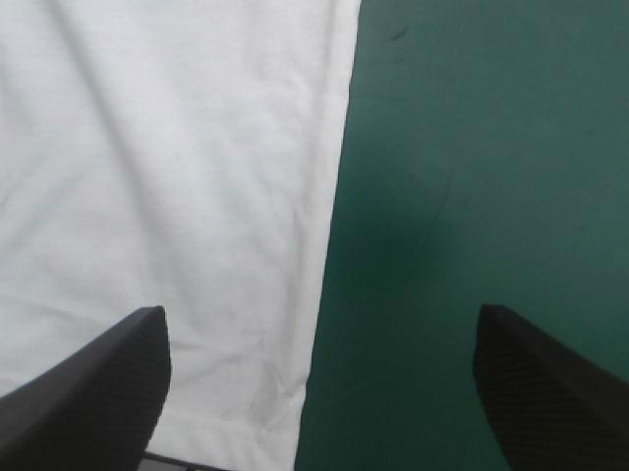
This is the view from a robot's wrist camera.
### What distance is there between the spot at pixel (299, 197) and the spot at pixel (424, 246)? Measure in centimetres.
The actual distance between the spot at pixel (299, 197) and the spot at pixel (424, 246) is close to 6.0 centimetres.

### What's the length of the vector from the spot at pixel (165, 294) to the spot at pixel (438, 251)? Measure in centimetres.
A string stretched from the spot at pixel (165, 294) to the spot at pixel (438, 251) would measure 12.5 centimetres.

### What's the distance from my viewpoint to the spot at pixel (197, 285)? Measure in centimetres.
The camera is separated from the spot at pixel (197, 285) by 21.9 centimetres.

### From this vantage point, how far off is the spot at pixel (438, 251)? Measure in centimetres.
The camera is separated from the spot at pixel (438, 251) by 21.6 centimetres.

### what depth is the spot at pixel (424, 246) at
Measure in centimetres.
The depth at the spot at pixel (424, 246) is 21.6 centimetres.

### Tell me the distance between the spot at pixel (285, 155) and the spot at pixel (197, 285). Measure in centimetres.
The direct distance between the spot at pixel (285, 155) and the spot at pixel (197, 285) works out to 7.1 centimetres.

